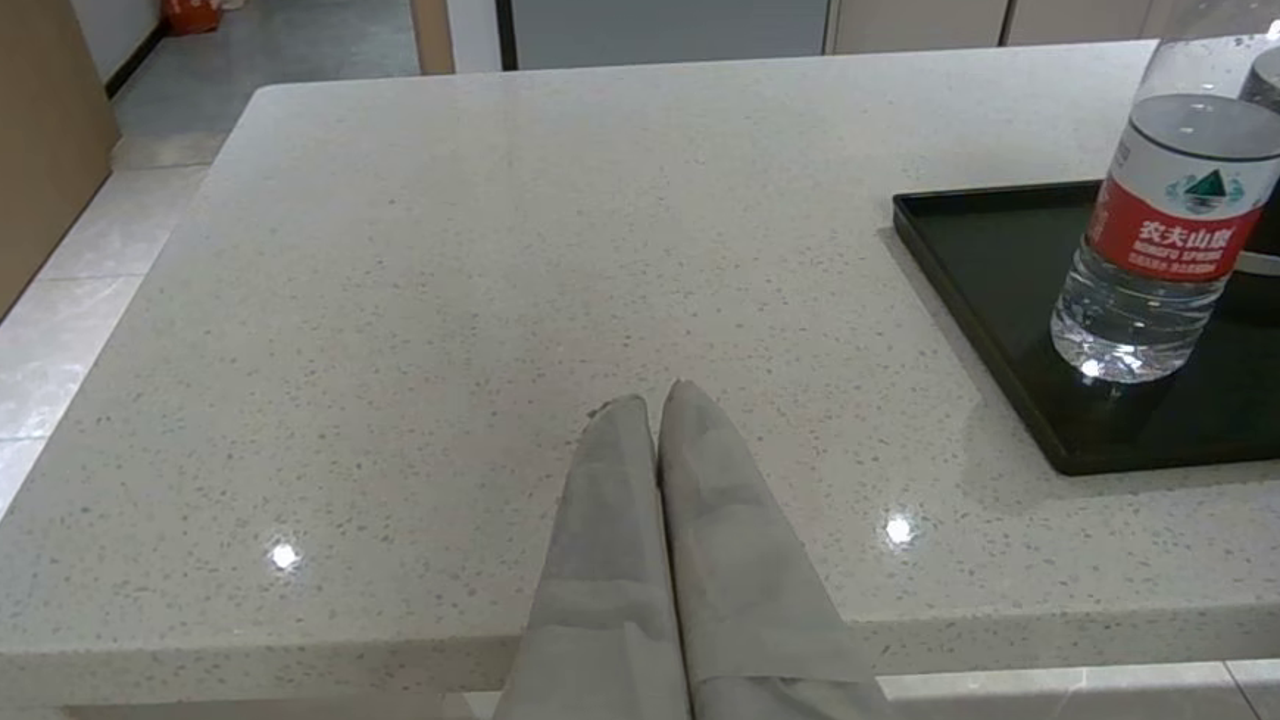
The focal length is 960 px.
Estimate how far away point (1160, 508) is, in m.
0.406
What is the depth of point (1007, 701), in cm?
115.5
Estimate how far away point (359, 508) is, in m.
0.404
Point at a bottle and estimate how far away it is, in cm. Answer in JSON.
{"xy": [1242, 62], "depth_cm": 36.5}
